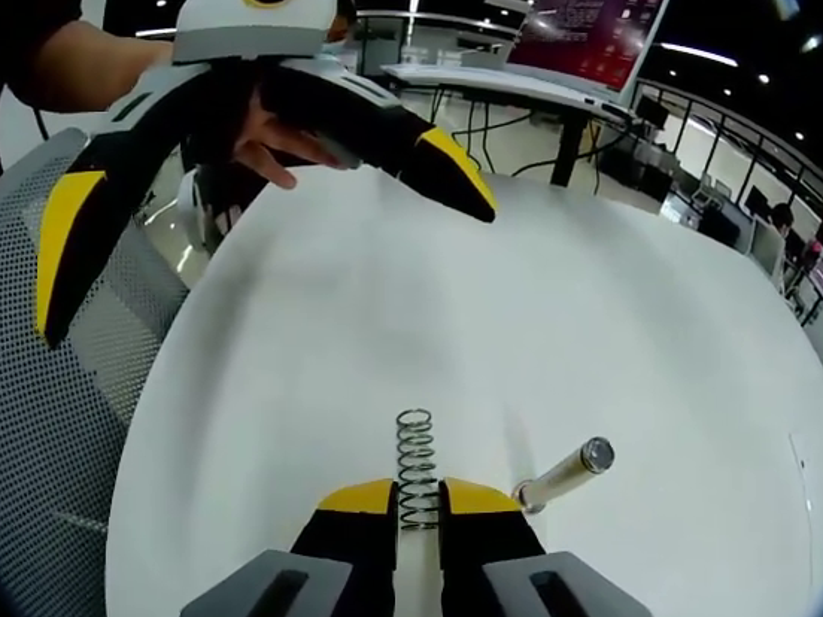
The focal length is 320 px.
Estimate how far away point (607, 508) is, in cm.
11.6
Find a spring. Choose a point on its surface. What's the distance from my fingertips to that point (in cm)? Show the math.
Where the fingertips would meet: pixel (417, 488), depth ≈ 12.5 cm
Spring: pixel (415, 440), depth ≈ 13.9 cm
Forward = object depth - fingertip depth = 13.9 - 12.5 = 1.4 cm
Right of the fingertips ≈ -0.1 cm
Down from the fingertips ≈ -1.8 cm
Straight-line distance = sqrt(forward^2 + right^2 + down^2) = sqrt(1.4^2 + (-0.1)^2 + (-1.8)^2) = 2.3 cm
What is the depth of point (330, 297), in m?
0.197
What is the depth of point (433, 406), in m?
0.151
